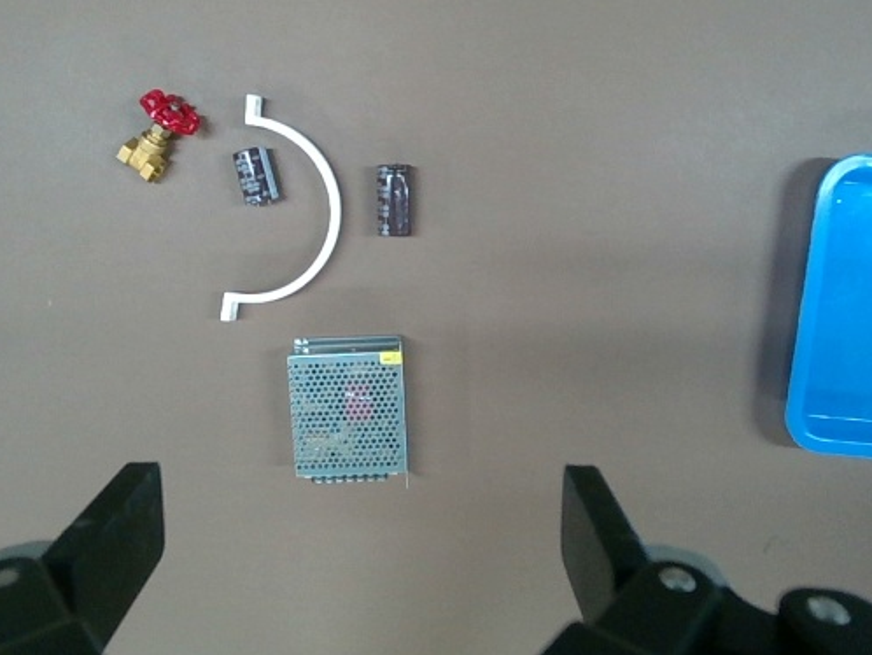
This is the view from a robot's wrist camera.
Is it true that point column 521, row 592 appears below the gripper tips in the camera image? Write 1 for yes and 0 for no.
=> 1
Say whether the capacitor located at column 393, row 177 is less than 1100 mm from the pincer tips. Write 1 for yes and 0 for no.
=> 1
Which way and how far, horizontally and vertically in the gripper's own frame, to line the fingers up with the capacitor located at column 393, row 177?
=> left 1 mm, up 83 mm
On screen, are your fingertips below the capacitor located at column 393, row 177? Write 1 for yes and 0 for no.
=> 1
